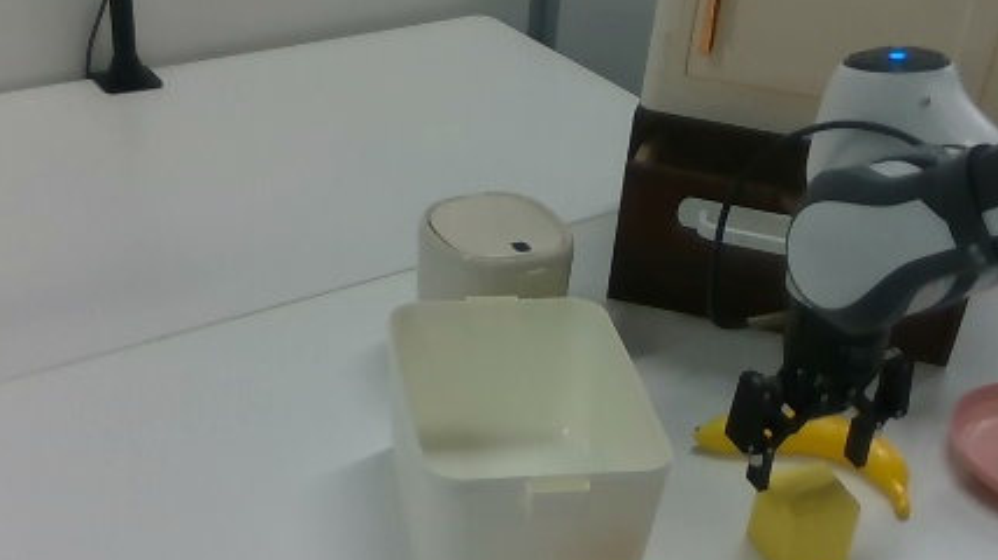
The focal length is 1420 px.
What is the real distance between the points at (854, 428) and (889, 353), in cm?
7.4
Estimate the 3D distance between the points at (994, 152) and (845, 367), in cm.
29.1
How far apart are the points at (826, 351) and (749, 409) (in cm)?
7.2
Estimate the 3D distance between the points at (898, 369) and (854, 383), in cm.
4.4
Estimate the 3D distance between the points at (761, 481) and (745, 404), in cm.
7.3
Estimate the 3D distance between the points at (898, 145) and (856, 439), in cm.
29.0
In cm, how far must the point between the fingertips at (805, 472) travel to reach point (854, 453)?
4.5
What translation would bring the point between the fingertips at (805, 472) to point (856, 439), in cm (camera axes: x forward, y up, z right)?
0.5, 2.6, 4.2
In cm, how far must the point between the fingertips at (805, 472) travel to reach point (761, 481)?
5.0
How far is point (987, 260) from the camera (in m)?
0.77
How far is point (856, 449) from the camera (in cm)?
113.0
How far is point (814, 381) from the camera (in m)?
1.05
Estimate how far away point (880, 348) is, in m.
1.03
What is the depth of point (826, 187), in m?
0.85
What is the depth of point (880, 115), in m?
0.91
